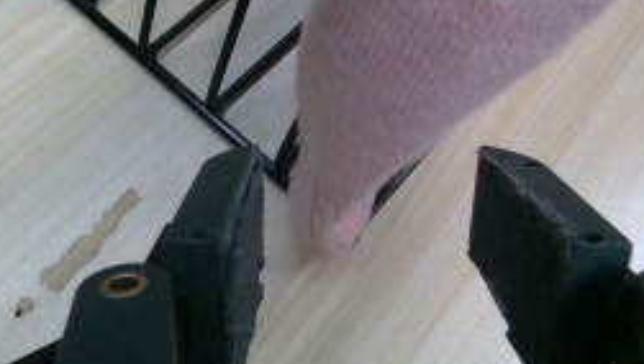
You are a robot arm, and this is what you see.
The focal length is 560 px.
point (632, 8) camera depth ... 22.1cm
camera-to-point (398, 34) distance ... 8.7cm
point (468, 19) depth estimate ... 8.0cm
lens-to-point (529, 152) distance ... 19.7cm
